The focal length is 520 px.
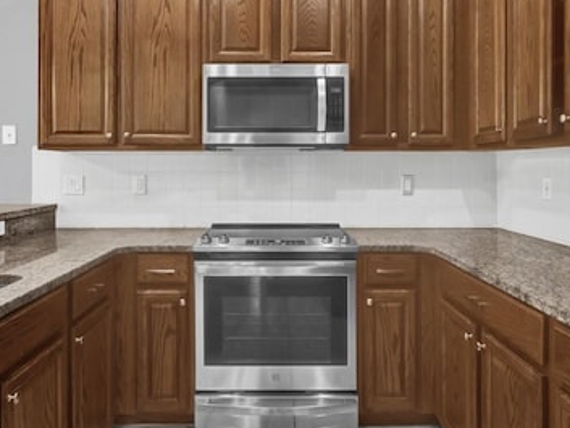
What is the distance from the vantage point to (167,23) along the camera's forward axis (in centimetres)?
263

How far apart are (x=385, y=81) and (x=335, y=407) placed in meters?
1.63

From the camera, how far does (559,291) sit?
157 centimetres

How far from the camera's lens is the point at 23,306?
1.51 metres

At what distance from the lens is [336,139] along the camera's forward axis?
2647 millimetres

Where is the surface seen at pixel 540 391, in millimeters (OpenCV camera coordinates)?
(710, 489, 1541)

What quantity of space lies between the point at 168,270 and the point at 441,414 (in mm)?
1413

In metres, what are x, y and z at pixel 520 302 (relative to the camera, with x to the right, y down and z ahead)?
(0.71, 0.26, 1.64)

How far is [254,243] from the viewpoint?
2.50m

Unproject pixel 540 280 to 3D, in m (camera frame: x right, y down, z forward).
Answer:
(0.81, 0.20, 1.71)

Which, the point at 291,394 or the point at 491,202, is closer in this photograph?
the point at 291,394

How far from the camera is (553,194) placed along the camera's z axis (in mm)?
2510

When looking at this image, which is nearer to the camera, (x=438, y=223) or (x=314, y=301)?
(x=314, y=301)

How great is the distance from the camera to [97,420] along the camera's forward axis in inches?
88.8

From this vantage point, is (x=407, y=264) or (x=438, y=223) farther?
(x=438, y=223)

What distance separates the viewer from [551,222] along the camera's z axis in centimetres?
253

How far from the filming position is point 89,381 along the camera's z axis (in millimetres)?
2143

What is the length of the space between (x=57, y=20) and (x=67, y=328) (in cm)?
166

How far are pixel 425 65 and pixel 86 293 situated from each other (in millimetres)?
1993

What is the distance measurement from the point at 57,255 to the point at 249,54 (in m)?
1.36

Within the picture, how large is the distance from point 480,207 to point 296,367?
1473 mm
